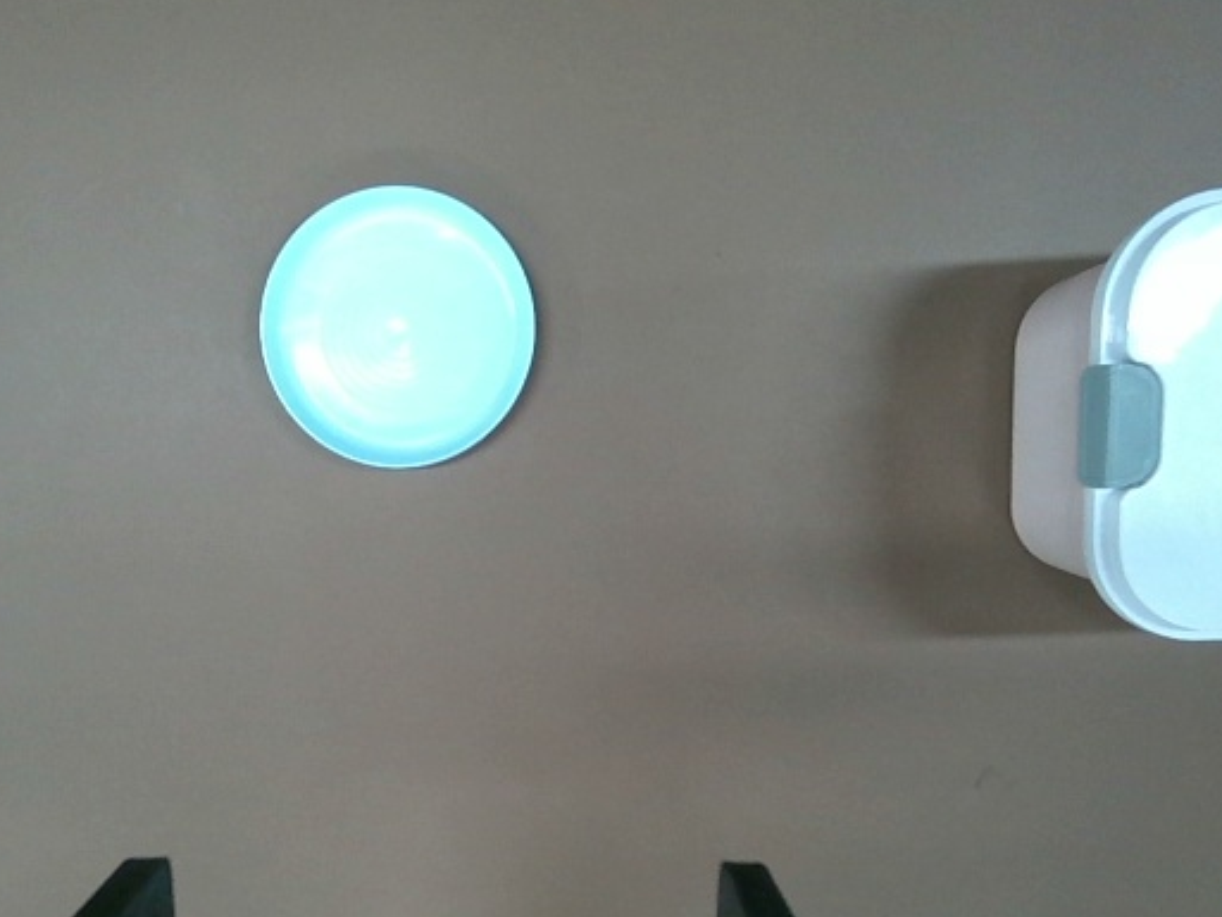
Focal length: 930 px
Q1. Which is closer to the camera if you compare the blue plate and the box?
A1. the box

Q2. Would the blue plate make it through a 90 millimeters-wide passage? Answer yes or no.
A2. no

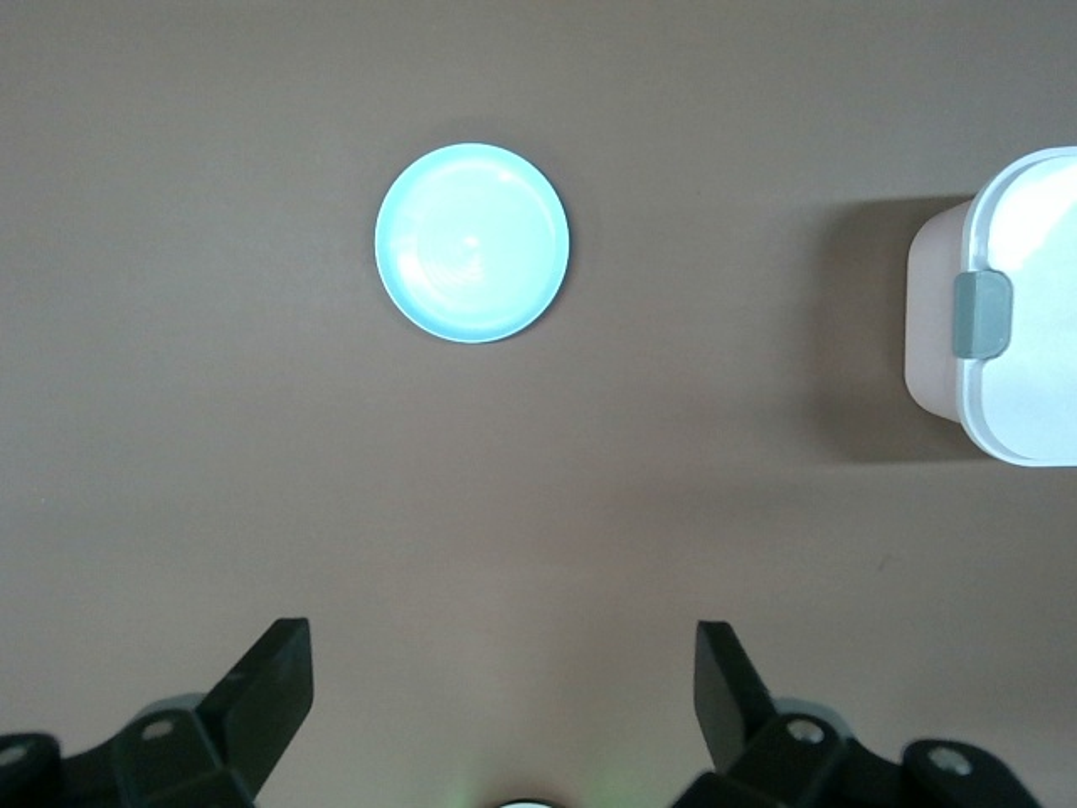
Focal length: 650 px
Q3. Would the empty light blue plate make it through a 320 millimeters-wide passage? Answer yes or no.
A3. yes

